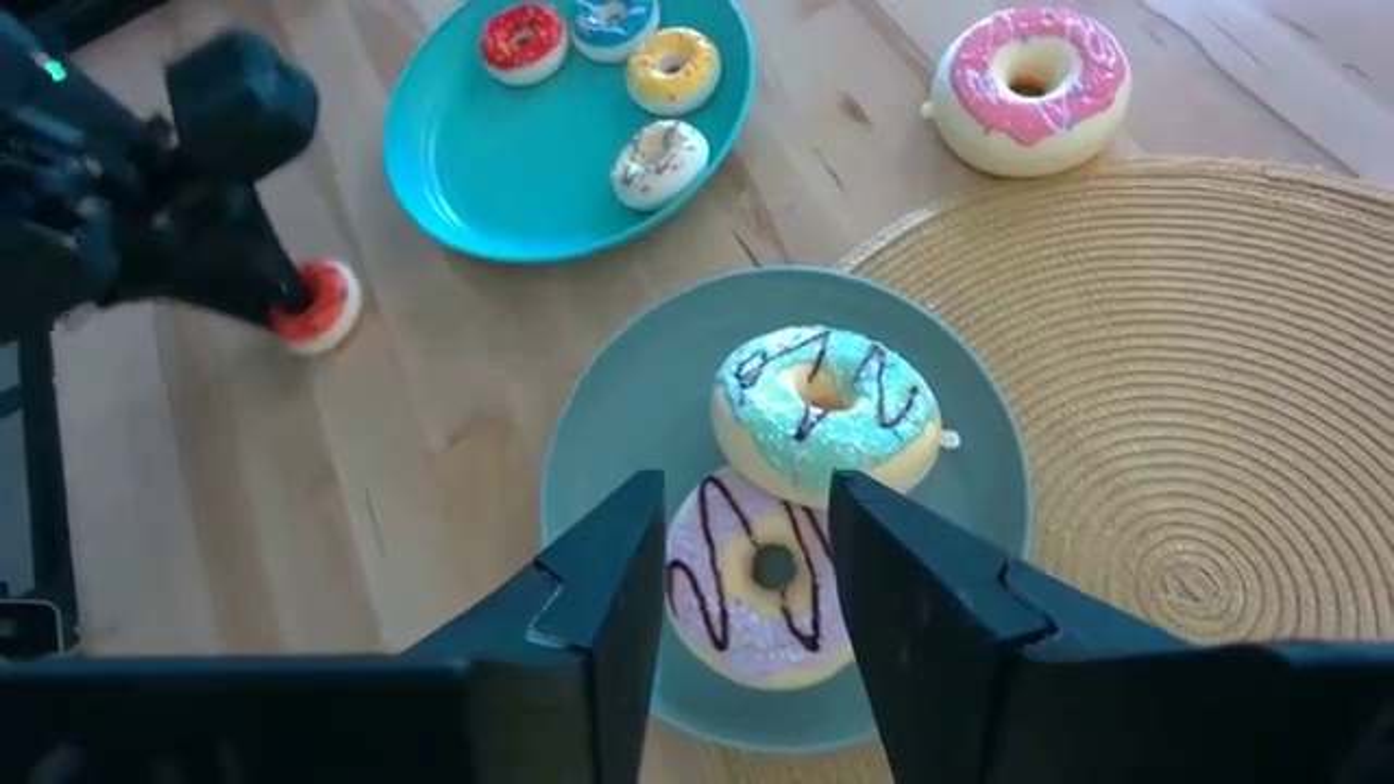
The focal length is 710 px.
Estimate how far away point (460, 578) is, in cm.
30.6
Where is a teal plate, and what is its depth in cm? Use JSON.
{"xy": [637, 421], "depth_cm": 30.6}
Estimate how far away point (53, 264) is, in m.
0.230
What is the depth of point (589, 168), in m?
0.367
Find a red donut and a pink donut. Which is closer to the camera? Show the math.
Red donut: pixel (530, 33), depth: about 38.9 cm
Pink donut: pixel (763, 630), depth: about 24.1 cm
Compare the depths: 24.1 < 38.9
Closer: pink donut
